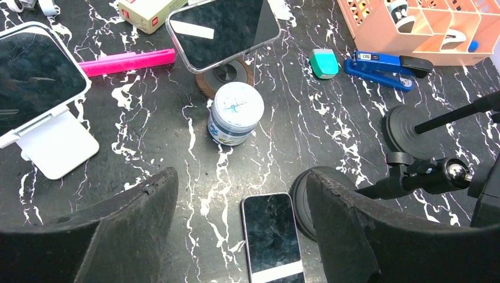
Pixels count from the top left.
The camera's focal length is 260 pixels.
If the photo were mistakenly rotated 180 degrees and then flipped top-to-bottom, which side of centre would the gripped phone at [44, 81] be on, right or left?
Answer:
right
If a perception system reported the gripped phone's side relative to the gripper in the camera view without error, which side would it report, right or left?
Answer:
left
